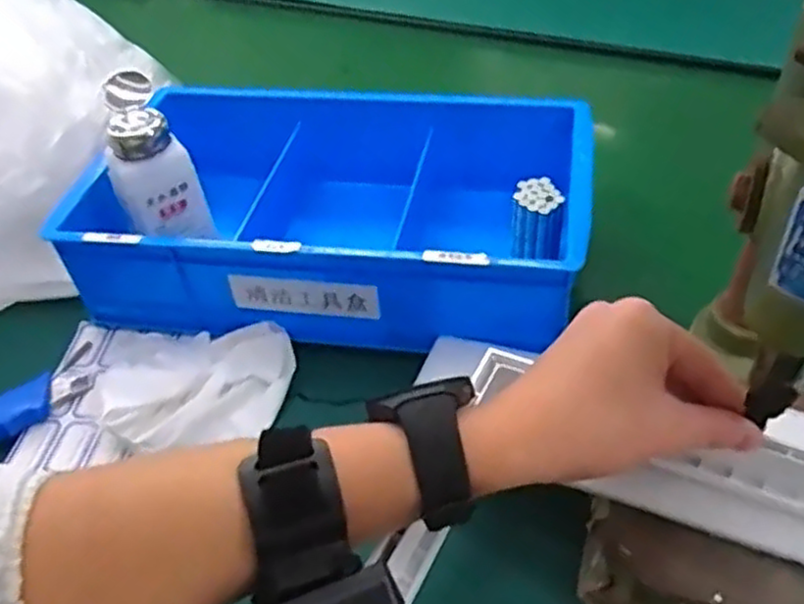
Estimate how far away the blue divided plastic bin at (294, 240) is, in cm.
54.9
